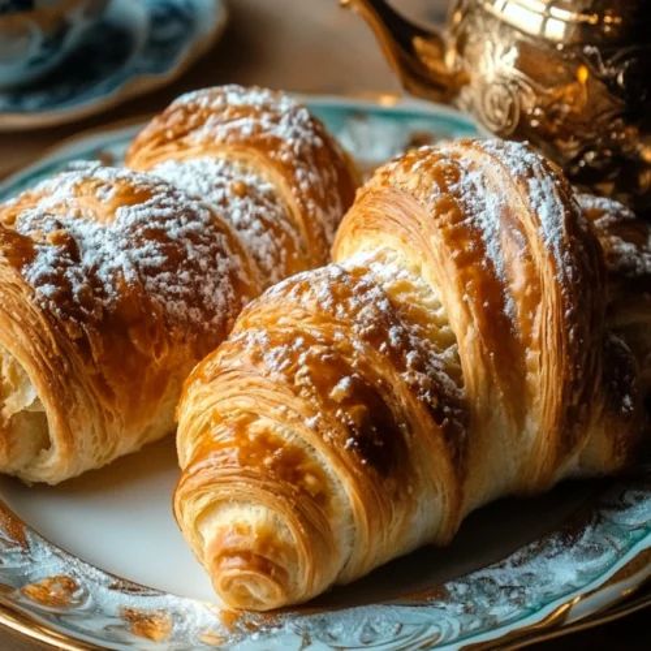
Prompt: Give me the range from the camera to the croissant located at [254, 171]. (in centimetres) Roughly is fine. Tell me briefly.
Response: Around 51 centimeters.

